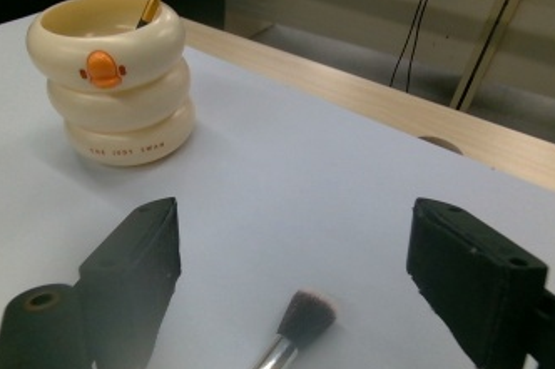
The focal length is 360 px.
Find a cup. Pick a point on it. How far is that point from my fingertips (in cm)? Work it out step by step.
Where the fingertips would meet: pixel (292, 219), depth ≈ 11.2 cm
Cup: pixel (112, 65), depth ≈ 21.3 cm
Forward = object depth - fingertip depth = 21.3 - 11.2 = 10.1 cm
Right of the fingertips ≈ -9.8 cm
Down from the fingertips ≈ -8.4 cm
Straight-line distance = sqrt(forward^2 + right^2 + down^2) = sqrt(10.1^2 + (-9.8)^2 + (-8.4)^2) = 16.4 cm
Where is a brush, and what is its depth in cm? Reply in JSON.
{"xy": [310, 316], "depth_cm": 18.1}
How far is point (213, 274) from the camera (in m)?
0.215
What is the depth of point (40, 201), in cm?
25.4
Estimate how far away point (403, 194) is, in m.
0.262
